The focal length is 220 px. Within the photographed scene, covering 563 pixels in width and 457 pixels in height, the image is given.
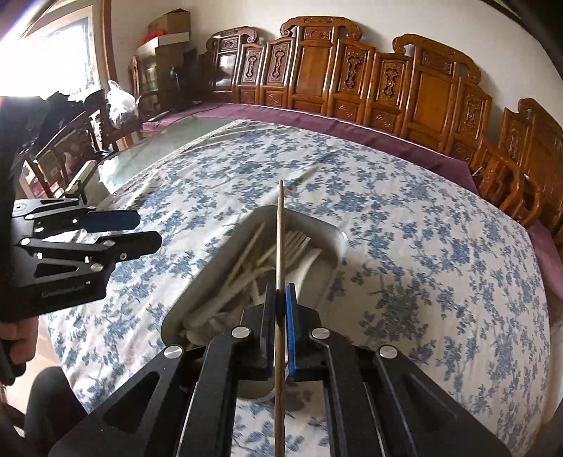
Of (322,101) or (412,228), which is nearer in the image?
(412,228)

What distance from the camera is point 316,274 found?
0.851ft

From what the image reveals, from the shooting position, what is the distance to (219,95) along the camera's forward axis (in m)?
1.371

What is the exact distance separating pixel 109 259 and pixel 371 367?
0.142m

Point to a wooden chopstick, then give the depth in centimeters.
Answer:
[279, 239], 14.8 centimeters

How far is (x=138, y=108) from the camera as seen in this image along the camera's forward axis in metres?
1.111

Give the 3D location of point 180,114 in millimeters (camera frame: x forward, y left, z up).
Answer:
(1184, 674, 831)

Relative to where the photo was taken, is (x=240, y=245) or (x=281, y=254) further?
(x=240, y=245)

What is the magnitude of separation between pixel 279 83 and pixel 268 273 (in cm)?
134.1

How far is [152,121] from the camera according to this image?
1.135 m

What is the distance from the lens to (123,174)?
47.0cm

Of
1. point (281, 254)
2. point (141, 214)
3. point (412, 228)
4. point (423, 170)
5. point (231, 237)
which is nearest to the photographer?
point (281, 254)

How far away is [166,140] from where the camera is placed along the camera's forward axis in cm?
60.1

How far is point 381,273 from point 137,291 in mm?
334

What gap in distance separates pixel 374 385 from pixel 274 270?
20.2 centimetres

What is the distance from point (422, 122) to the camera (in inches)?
32.85

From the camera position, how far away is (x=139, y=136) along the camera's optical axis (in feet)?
4.327

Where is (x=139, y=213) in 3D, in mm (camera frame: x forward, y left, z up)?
(351, 269, 46)
